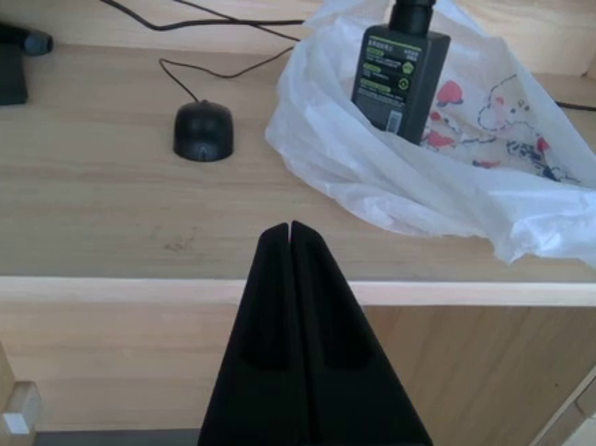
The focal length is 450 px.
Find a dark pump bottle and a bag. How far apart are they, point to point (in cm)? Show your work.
Dark pump bottle: pixel (403, 54), depth: about 33.4 cm
Bag: pixel (503, 179), depth: about 22.3 cm
Difference in the image plane: about 11.5 cm
Depth difference = 33.4 - 22.3 = 11.1 cm
Straight-line distance = sqrt(difference in the image plane^2 + depth difference^2) = sqrt(11.5^2 + 11.1^2) = 16.0 cm
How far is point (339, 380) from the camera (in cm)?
7.2
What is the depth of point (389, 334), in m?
0.686
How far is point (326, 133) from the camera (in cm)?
30.4
